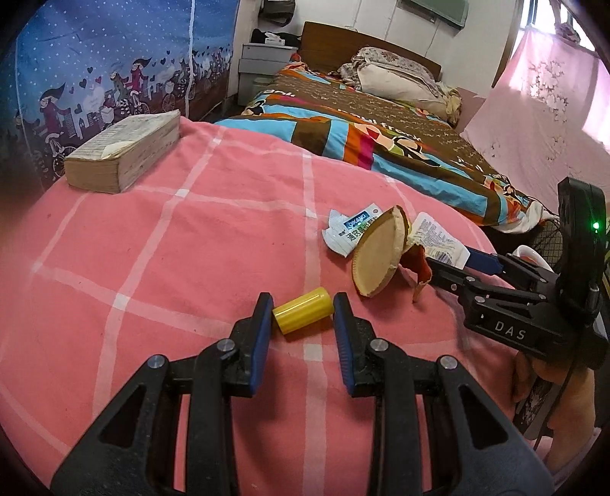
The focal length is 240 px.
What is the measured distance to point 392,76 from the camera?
4.507 ft

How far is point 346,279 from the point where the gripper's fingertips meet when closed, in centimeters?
3.3

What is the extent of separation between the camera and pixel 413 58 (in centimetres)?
155.9

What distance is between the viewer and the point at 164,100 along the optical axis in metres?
0.693

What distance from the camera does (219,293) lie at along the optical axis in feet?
0.386

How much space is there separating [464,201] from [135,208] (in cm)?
68.8

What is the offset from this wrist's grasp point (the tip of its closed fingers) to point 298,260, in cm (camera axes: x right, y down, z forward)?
(-0.1, -2.5, 1.4)

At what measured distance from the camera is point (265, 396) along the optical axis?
0.089 m

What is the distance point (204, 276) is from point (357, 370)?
0.094 meters

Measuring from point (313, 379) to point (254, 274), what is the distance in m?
0.066

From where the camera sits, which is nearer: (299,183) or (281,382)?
(281,382)

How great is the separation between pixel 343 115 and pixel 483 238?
2.182 feet

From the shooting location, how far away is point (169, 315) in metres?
0.102

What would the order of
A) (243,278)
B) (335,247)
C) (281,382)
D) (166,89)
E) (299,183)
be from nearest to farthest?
(281,382), (243,278), (335,247), (299,183), (166,89)

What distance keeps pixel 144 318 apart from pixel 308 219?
0.128 m

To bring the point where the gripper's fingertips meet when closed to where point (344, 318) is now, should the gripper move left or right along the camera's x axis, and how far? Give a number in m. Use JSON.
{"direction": "right", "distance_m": 0.019}

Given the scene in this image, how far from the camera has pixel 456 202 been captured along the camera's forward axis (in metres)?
0.522

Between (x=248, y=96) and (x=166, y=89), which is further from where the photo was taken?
(x=248, y=96)

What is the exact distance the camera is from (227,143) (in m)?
0.231

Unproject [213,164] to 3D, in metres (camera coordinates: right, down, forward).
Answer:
(-0.082, -0.074, 0.200)

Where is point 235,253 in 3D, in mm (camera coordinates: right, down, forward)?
(-40, 6, 139)

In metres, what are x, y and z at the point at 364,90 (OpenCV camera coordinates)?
(0.466, -1.118, 1.415)

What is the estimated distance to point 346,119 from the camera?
0.702 m

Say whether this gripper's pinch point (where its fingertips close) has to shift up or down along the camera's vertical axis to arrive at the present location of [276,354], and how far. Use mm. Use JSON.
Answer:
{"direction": "down", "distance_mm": 18}

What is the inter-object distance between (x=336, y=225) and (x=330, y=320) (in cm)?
7.1

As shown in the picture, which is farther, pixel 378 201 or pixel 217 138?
pixel 217 138

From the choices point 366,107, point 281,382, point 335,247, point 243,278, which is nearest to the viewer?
point 281,382
